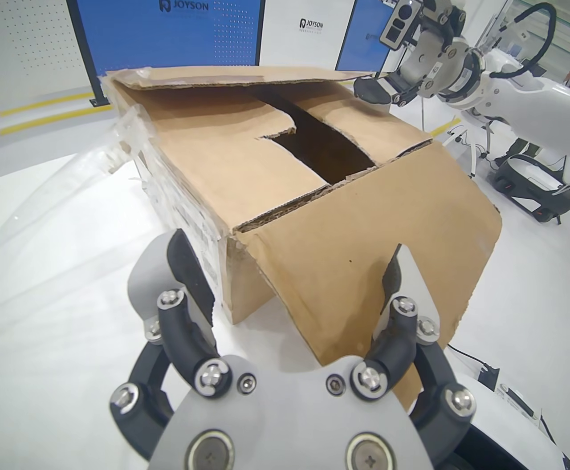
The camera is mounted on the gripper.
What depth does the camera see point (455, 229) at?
16.8 centimeters

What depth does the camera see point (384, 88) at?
26.2 centimeters

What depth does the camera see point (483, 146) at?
257.6 centimeters

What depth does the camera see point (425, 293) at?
8.7 centimeters

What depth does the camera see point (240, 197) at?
12.9 centimeters

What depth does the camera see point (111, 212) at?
28.7 centimeters

